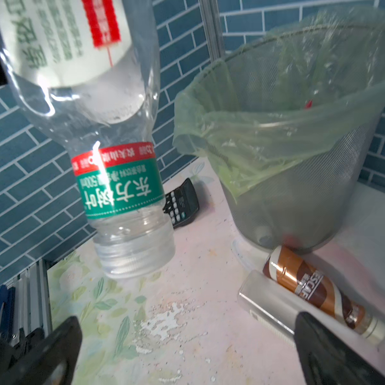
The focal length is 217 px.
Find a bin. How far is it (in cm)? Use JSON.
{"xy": [305, 167], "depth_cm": 25.5}
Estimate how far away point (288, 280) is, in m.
0.338
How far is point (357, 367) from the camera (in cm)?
6.4
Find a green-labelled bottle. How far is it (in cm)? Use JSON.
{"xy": [104, 149], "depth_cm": 9.1}
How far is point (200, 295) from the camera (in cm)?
42.4
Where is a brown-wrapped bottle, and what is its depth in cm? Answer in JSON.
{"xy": [312, 289], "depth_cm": 32.1}
